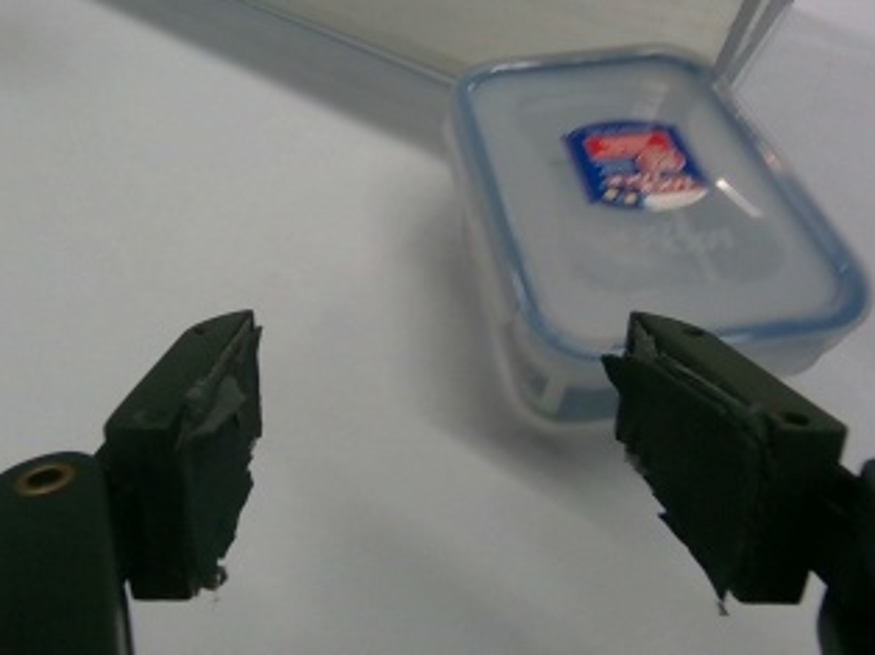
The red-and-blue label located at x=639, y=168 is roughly 3.6 centimetres across.
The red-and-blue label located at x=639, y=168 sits 17.8 centimetres from the camera.
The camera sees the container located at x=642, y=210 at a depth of 16.9 centimetres.
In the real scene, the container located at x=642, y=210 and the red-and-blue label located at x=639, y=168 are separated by 1.7 centimetres, point to point.
